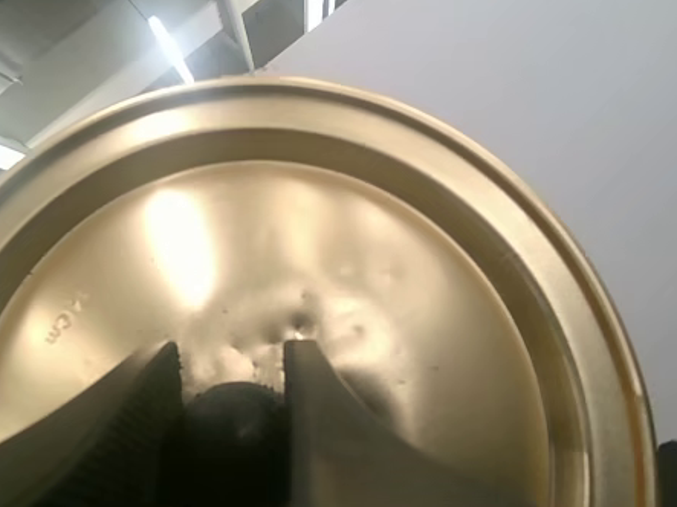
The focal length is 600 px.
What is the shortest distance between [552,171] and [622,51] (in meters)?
0.11

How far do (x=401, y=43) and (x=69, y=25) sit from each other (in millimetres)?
2569

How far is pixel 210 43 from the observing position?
3521 mm

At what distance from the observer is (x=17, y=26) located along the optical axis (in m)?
2.27

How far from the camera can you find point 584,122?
17.65 inches

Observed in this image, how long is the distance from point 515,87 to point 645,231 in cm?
14.8

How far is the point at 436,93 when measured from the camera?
0.43 metres

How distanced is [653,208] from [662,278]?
5.4 centimetres

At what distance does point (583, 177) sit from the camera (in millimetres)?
451

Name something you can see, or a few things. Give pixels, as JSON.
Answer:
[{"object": "gold lid", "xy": [414, 326]}]

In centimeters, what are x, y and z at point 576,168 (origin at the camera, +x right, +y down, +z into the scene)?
(17.6, -6.3, 44.9)

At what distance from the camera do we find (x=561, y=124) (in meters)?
0.45

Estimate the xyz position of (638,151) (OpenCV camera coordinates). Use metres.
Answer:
(0.225, -0.077, 0.457)

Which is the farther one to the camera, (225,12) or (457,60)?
(225,12)

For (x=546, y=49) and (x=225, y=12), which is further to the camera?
(x=225, y=12)

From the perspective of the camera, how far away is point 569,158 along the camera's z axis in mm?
448

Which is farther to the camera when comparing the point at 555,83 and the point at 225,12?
the point at 225,12

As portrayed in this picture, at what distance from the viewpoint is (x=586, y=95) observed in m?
0.45
